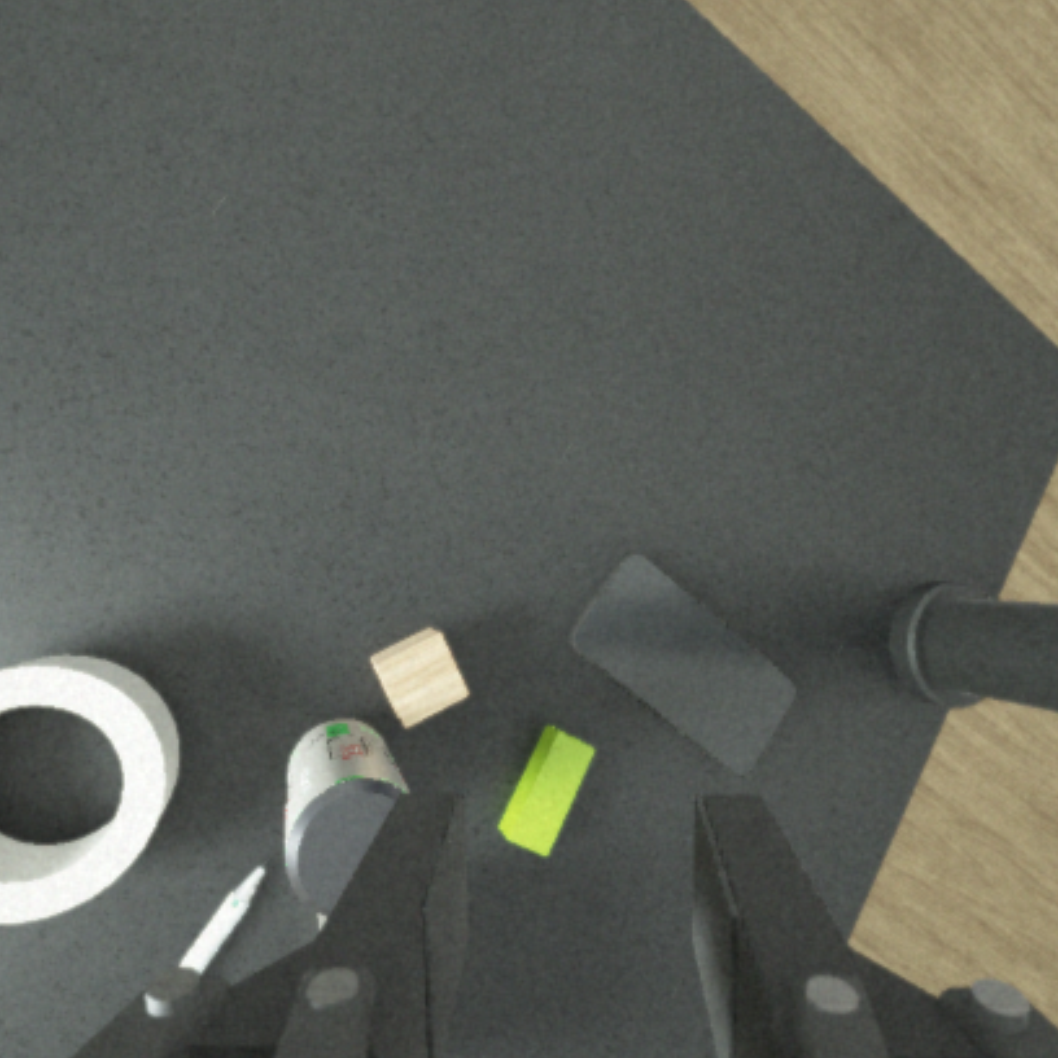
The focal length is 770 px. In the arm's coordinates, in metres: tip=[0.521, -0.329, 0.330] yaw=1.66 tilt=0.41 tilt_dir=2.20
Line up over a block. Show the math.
Block: pixel (418, 675)
Going straight down, the gripper lands at: (371, 647)
Gap right in the picture ≈ 0.021 m
Gap up in the picture ≈ -0.011 m
Picture right, in the arm's axes = (cos(yaw), sin(yaw)) = (cos(1.66), sin(1.66)) = (-0.089, 0.996)
Picture up, in the arm's axes = (-sin(yaw), cos(yaw)) = (-0.996, -0.089)
Move = gap right * picture right + gap up * picture up = 0.021 * (-0.089, 0.996) + (-0.011) * (-0.996, -0.089) = (0.009, 0.022) m
Target = tip + move = (0.521, -0.329) + (0.009, 0.022) = (0.530, -0.307) m
Distance to move = sqrt(0.009^2 + 0.022^2) = 0.024 m
Already lined up (within 0.02 m)? 0.024 >= 0.02, so no
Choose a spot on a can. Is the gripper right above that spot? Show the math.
Can: pixel (335, 807)
Going straight down, the gripper lands at: (371, 647)
Gap right in the picture ≈ -0.025 m
Gap up in the picture ≈ -0.046 m
Picture right, in the arm's axes = (cos(yaw), sin(yaw)) = (cos(1.66), sin(1.66)) = (-0.089, 0.996)
Picture up, in the arm's axes = (-sin(yaw), cos(yaw)) = (-0.996, -0.089)
Move = gap right * picture right + gap up * picture up = -0.025 * (-0.089, 0.996) + (-0.046) * (-0.996, -0.089) = (0.048, -0.021) m
Target = tip + move = (0.521, -0.329) + (0.048, -0.021) = (0.569, -0.350) m
Distance to move = sqrt(0.048^2 + (-0.021)^2) = 0.052 m
Lined up (within 0.02 m)? 0.052 >= 0.02, so no
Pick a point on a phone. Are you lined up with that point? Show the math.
Phone: pixel (683, 665)
Going straight down, the gripper lands at: (371, 647)
Gap right in the picture ≈ 0.191 m
Gap up in the picture ≈ -0.017 m
Picture right, in the arm's axes = (cos(yaw), sin(yaw)) = (cos(1.66), sin(1.66)) = (-0.089, 0.996)
Picture up, in the arm's axes = (-sin(yaw), cos(yaw)) = (-0.996, -0.089)
Move = gap right * picture right + gap up * picture up = 0.191 * (-0.089, 0.996) + (-0.017) * (-0.996, -0.089) = (0.000, 0.192) m
Target = tip + move = (0.521, -0.329) + (0.000, 0.192) = (0.521, -0.137) m
Distance to move = sqrt(0.000^2 + 0.192^2) = 0.192 m
Lined up (within 0.02 m)? 0.192 >= 0.02, so no
